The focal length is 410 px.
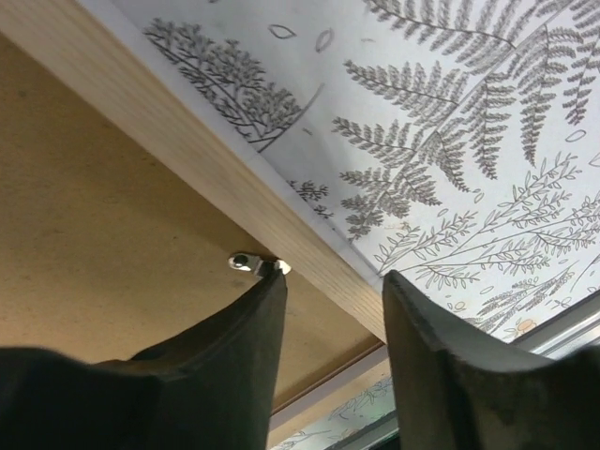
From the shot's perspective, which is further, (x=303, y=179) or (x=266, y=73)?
(x=303, y=179)

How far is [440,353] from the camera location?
7.2 cm

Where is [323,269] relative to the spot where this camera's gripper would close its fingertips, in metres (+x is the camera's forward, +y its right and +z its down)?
(-0.005, -0.003, -0.004)

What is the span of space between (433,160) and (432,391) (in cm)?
9.6

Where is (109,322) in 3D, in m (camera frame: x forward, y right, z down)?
(0.147, -0.066, 0.034)

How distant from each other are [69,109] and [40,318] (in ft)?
0.248

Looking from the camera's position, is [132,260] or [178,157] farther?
[132,260]

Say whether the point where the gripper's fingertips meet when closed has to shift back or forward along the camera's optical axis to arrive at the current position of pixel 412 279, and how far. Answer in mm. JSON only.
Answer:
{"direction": "forward", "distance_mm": 41}

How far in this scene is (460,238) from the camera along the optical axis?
180 millimetres

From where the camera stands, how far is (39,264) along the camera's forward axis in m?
0.126

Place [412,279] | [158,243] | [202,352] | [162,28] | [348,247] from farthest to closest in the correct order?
1. [412,279]
2. [348,247]
3. [158,243]
4. [162,28]
5. [202,352]

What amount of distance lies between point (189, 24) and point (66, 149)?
4.4 centimetres

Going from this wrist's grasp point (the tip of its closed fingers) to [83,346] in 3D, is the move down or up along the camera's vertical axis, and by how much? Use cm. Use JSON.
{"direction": "down", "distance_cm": 2.4}

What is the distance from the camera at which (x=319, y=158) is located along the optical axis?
0.452 feet

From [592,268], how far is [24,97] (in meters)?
0.274

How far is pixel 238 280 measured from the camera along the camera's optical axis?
0.149 metres

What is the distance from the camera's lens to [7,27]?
0.084m

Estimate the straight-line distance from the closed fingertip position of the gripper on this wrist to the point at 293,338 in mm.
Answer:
45

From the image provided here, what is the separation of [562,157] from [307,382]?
0.158 metres

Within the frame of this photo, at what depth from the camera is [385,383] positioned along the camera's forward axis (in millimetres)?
244

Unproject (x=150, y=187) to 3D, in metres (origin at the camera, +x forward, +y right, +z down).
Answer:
(0.118, -0.042, -0.011)

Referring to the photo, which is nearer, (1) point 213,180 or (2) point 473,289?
(1) point 213,180

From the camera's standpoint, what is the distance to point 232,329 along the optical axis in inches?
3.59

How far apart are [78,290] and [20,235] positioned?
0.99 inches

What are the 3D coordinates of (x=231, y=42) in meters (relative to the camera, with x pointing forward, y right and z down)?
(0.110, -0.018, -0.049)

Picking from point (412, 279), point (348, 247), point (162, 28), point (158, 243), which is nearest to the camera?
point (162, 28)

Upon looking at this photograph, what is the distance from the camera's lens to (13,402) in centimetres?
3.4
